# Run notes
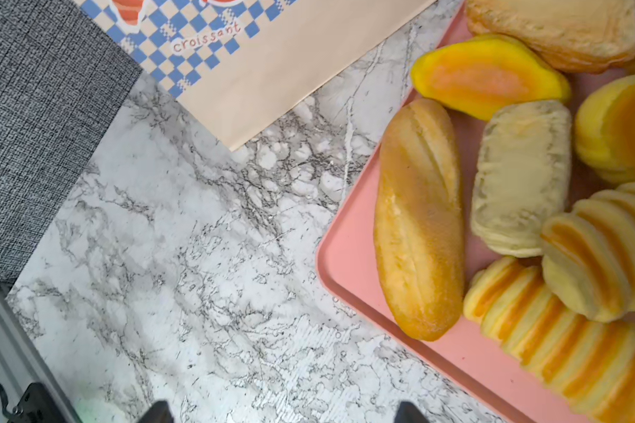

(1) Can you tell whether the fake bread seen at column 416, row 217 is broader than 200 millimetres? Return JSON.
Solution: {"estimate": false}
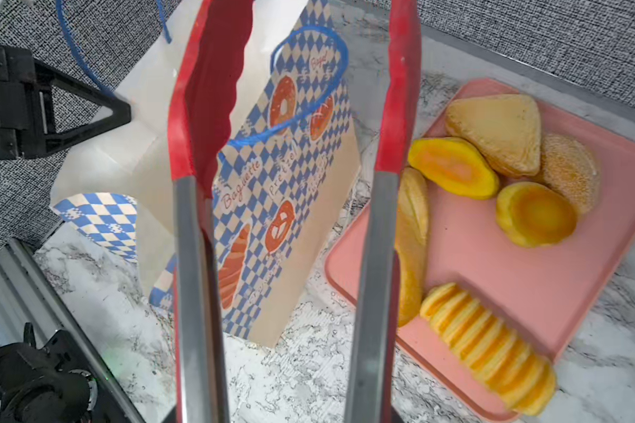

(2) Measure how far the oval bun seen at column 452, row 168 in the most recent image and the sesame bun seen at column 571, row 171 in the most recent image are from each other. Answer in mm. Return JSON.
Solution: {"estimate_mm": 127}
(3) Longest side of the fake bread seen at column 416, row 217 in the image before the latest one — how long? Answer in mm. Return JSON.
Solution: {"estimate_mm": 194}
